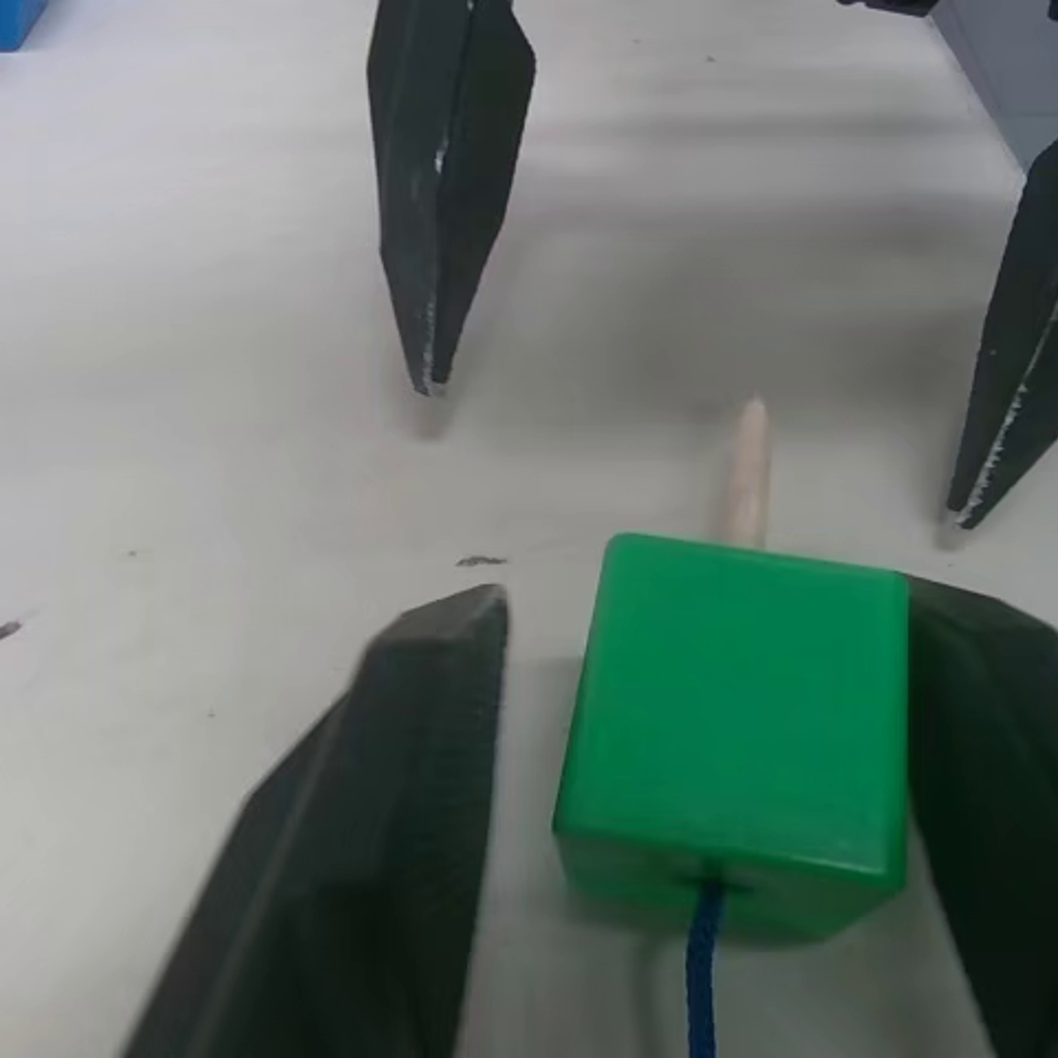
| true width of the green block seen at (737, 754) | 1.1 in |
